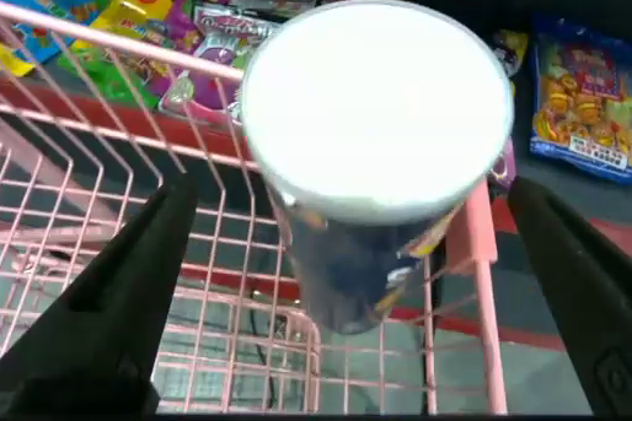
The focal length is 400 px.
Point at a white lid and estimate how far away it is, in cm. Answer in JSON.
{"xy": [376, 96], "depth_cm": 10.7}
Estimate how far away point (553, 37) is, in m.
0.55
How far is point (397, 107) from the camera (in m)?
0.11
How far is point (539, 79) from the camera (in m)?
0.51
